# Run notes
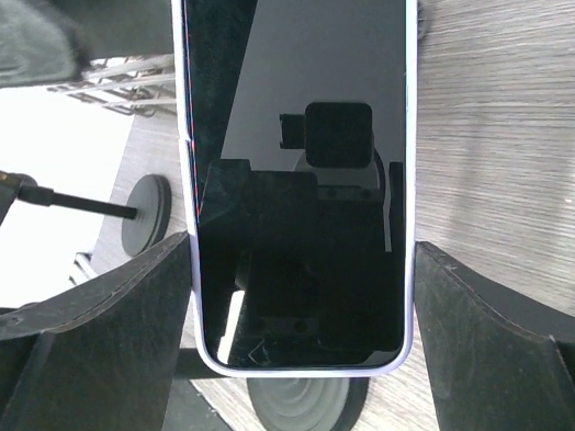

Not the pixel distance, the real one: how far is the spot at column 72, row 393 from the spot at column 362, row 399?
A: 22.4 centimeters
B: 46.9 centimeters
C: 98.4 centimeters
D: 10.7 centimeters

A: 22.4 centimeters

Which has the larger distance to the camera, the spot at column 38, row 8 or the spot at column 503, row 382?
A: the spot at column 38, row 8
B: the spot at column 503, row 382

A: the spot at column 38, row 8

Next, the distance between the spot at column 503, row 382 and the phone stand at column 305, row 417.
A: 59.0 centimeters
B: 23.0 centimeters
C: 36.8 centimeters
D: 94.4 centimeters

B: 23.0 centimeters

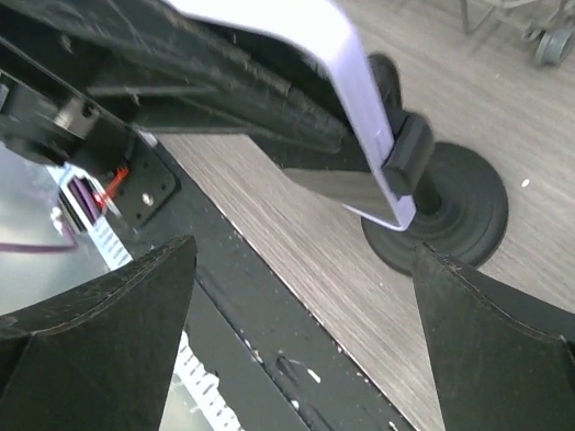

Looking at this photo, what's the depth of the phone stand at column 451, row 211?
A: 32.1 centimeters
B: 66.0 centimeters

A: 32.1 centimeters

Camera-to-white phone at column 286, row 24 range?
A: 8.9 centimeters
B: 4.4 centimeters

A: 8.9 centimeters

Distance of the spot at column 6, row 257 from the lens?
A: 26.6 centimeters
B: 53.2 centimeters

B: 53.2 centimeters

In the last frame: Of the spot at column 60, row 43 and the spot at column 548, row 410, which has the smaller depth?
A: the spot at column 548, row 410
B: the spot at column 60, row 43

A: the spot at column 548, row 410

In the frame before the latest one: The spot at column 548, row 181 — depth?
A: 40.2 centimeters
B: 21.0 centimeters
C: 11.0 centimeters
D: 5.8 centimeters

B: 21.0 centimeters

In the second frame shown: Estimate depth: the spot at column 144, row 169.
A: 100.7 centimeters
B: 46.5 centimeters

B: 46.5 centimeters

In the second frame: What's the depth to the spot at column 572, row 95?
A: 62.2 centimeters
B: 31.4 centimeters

B: 31.4 centimeters

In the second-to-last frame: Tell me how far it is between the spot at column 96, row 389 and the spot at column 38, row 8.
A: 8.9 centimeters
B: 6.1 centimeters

A: 8.9 centimeters

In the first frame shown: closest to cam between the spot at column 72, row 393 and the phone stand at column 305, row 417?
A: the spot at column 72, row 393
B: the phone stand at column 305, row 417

A: the spot at column 72, row 393

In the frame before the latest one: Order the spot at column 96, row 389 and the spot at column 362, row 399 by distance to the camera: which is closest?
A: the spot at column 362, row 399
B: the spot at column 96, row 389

B: the spot at column 96, row 389

